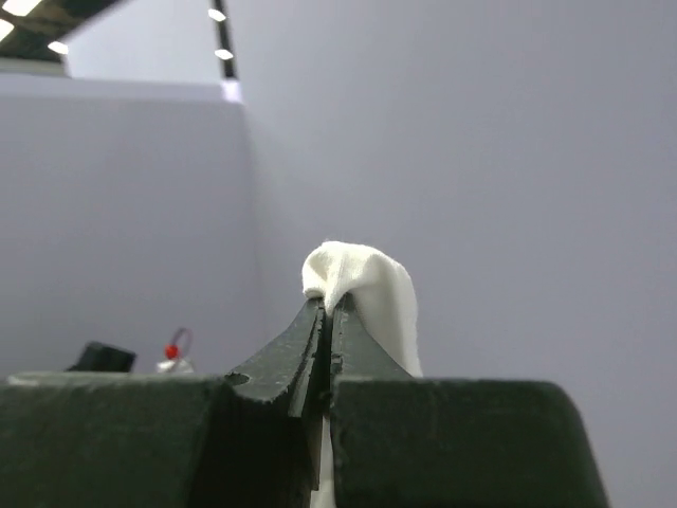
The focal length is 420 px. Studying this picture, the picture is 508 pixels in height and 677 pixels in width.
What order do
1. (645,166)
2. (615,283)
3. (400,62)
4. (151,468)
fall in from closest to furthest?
(151,468) < (645,166) < (615,283) < (400,62)

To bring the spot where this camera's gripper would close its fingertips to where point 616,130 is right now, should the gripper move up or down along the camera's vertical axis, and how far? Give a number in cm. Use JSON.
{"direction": "up", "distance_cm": 15.8}

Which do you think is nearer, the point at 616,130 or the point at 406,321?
the point at 406,321

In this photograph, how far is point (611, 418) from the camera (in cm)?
56.4

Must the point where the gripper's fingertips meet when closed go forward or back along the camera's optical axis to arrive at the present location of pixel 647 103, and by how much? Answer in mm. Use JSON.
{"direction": "forward", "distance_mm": 297}

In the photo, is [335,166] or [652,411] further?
[335,166]

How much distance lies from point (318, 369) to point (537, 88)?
1.817 feet

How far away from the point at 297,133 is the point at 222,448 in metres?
0.878

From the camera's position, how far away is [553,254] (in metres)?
0.556

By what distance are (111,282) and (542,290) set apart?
79.9cm

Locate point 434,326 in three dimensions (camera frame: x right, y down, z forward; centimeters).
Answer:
(15.3, 13.1, 72.7)

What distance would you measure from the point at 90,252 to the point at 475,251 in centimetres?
72.0

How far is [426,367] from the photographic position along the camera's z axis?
76.0 cm

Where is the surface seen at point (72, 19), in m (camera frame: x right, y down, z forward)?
(-2.222, -1.879, 3.324)

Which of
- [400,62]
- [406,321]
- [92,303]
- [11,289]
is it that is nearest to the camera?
[406,321]

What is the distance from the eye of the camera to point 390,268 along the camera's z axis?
5.62 inches

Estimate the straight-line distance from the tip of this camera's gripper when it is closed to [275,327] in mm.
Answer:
981

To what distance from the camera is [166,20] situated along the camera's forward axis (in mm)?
1068

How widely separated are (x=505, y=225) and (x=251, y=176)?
2.123 ft

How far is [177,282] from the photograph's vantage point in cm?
94.3

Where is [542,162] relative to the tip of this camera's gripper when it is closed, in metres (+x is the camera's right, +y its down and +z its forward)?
(0.259, -0.135, 0.388)

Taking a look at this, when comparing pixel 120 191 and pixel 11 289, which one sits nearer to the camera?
pixel 11 289

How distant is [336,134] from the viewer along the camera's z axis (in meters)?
0.791

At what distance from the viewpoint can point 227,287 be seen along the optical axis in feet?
3.424

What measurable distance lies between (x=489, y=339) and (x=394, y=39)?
499 mm

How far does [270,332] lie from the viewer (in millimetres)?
1119

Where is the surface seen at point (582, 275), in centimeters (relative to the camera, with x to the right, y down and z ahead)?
(30.7, 3.1, 53.7)
